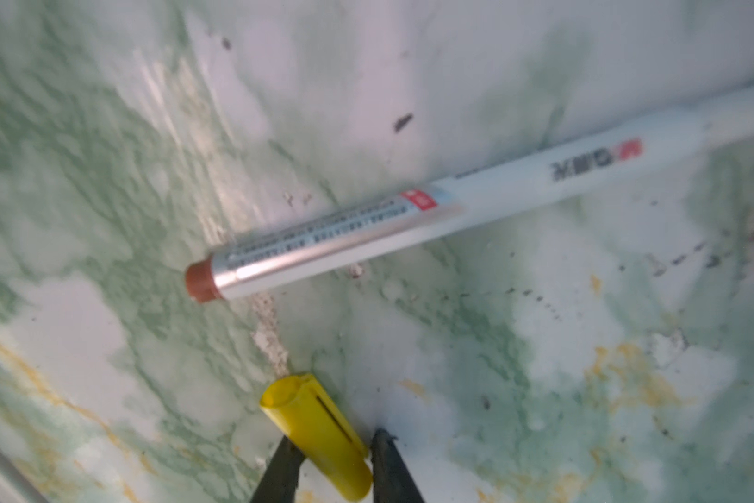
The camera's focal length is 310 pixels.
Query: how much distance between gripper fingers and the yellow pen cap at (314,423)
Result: ~1.7 cm.
